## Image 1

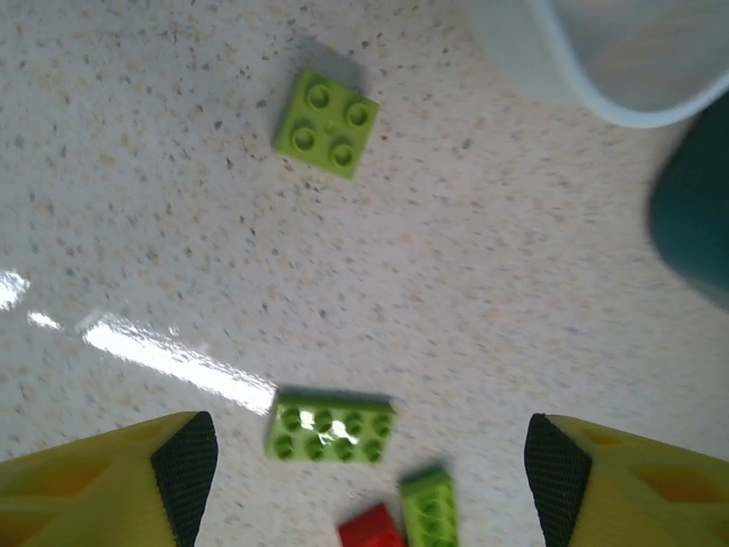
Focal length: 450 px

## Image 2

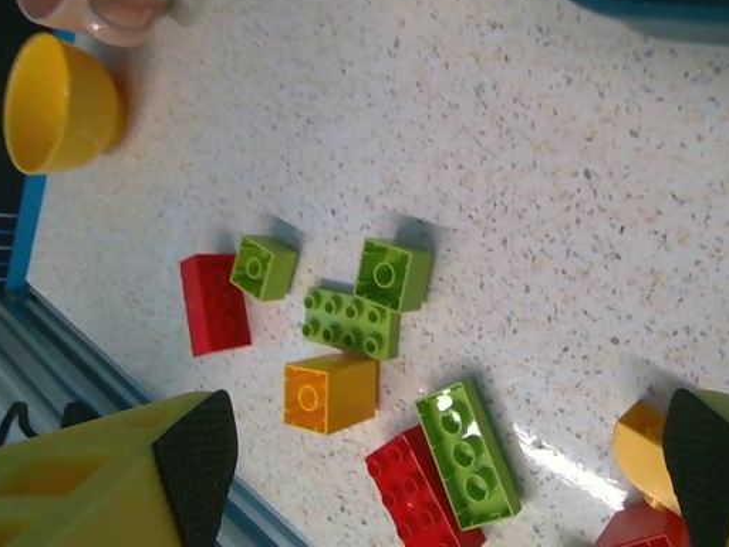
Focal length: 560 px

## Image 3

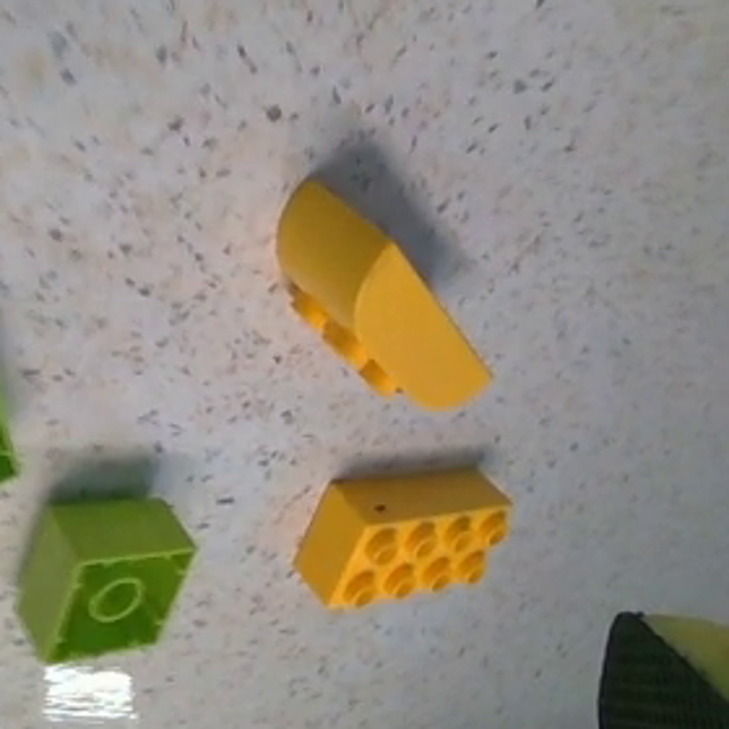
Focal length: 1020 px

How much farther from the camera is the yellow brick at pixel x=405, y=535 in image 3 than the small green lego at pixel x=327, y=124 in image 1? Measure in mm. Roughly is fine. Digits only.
123

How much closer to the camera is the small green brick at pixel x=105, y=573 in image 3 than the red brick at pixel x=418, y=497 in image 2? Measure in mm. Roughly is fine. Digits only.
37

